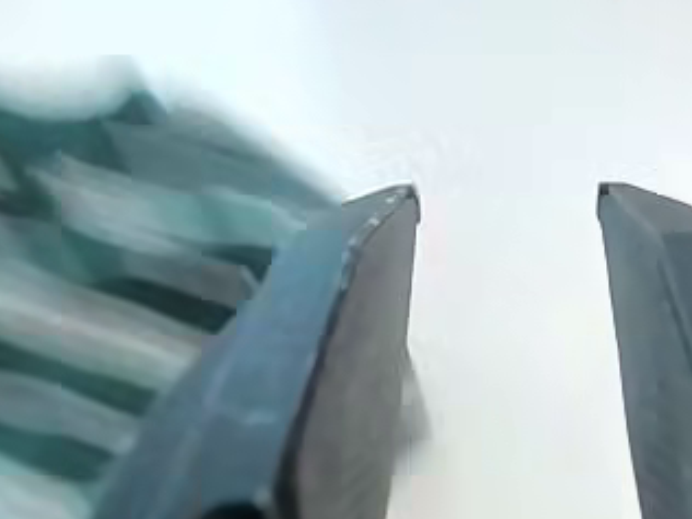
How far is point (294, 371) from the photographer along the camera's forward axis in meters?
0.063

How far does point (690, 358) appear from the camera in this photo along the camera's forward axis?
0.057 meters

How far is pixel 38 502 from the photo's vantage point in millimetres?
150

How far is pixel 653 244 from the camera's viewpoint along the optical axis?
6.8 centimetres
